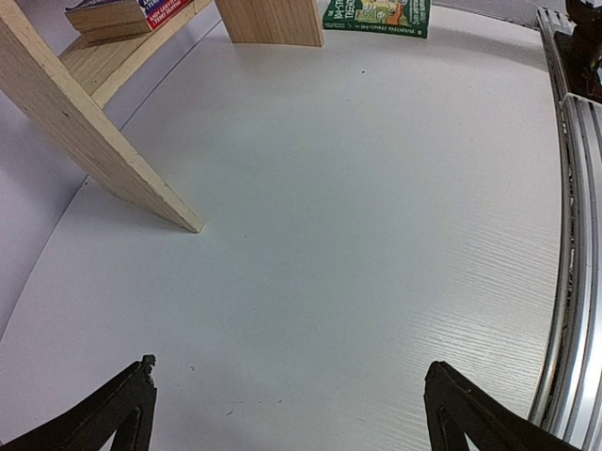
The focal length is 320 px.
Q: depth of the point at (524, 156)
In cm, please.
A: 33.0 centimeters.
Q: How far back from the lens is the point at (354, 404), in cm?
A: 25.7 centimeters.
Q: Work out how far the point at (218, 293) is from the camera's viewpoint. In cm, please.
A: 33.8 centimeters.
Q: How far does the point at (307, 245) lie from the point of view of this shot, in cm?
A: 34.2 centimeters.
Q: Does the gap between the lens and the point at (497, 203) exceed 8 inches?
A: Yes.
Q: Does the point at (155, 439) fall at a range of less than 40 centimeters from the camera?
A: Yes.
